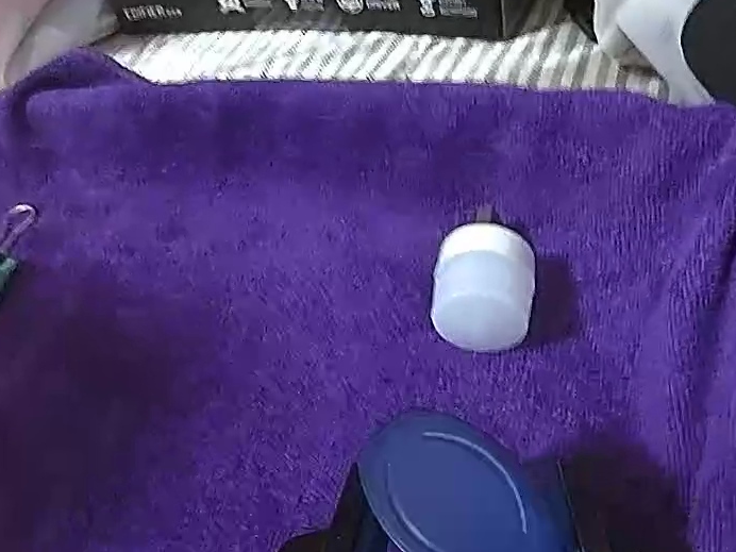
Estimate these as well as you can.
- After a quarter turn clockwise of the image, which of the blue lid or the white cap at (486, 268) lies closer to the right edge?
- the white cap
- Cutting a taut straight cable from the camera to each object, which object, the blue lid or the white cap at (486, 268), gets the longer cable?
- the white cap
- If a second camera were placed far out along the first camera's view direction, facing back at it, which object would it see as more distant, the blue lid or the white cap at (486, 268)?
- the blue lid
